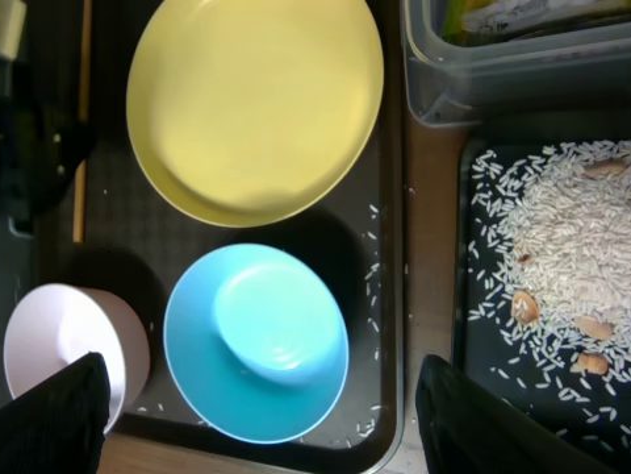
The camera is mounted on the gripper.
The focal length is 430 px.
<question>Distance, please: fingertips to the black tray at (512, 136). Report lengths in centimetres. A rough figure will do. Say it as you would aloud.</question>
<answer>twenty-three centimetres</answer>
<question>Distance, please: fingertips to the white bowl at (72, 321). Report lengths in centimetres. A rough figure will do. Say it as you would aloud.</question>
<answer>twenty-nine centimetres</answer>
